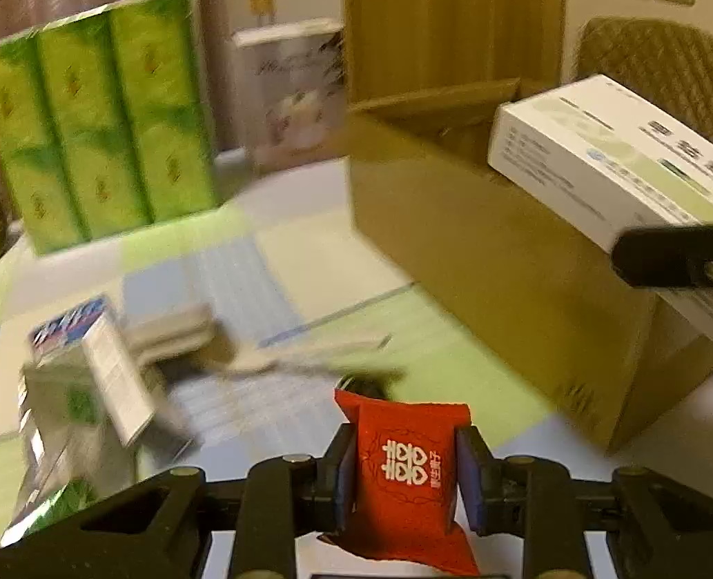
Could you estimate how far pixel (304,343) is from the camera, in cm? 38.0 centimeters
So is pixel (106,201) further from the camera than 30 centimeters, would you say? Yes
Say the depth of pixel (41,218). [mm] 517 millimeters
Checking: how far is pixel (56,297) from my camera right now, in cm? 46.4 centimeters
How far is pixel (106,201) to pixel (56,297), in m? 0.130 meters
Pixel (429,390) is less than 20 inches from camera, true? Yes
